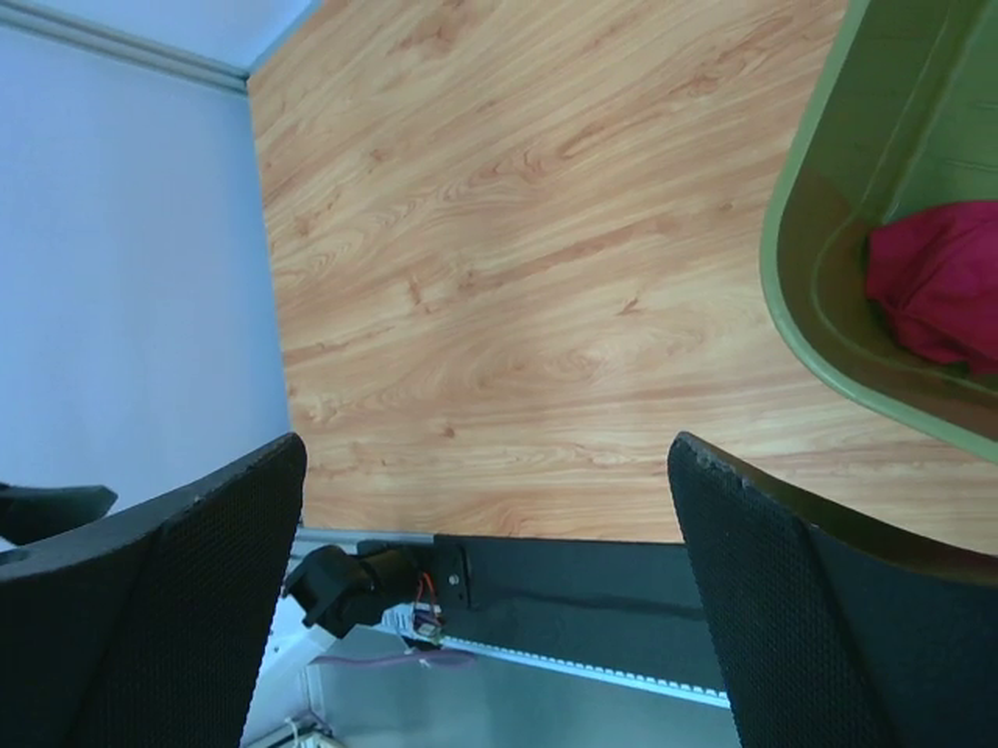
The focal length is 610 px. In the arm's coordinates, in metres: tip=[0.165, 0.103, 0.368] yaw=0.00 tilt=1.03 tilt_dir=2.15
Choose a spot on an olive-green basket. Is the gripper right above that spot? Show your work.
Olive-green basket: at (895, 141)
Spot straight below the gripper: (840, 378)
Offset right in the image ≈ 0.038 m
Offset up in the image ≈ 0.139 m
Image right, in the arm's axes = (cos(yaw), sin(yaw)) = (cos(0.00), sin(0.00)) = (1.000, 0.000)
Image up, in the arm's axes = (-sin(yaw), cos(yaw)) = (0.000, 1.000)
Move = offset right × image right + offset up × image up = 0.038 × (1.000, 0.000) + 0.139 × (0.000, 1.000) = (0.038, 0.139) m
New position = tip + move = (0.165, 0.103) + (0.038, 0.139) = (0.203, 0.242) m
Length of the move = √(0.038² + 0.139²) = 0.144 m
Lined up (within 0.02 m)? 0.144 ≥ 0.02, so no
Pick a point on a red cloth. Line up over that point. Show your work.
Red cloth: at (933, 261)
Spot straight below the gripper: (840, 378)
Offset right in the image ≈ 0.055 m
Offset up in the image ≈ 0.073 m
Image right, in the arm's axes = (cos(yaw), sin(yaw)) = (cos(0.00), sin(0.00)) = (1.000, 0.000)
Image up, in the arm's axes = (-sin(yaw), cos(yaw)) = (0.000, 1.000)
Move = offset right × image right + offset up × image up = 0.055 × (1.000, 0.000) + 0.073 × (0.000, 1.000) = (0.055, 0.073) m
New position = tip + move = (0.165, 0.103) + (0.055, 0.073) = (0.220, 0.176) m
Length of the move = √(0.055² + 0.073²) = 0.091 m
Lined up before moving (within 0.02 m)? 0.091 ≥ 0.02, so no
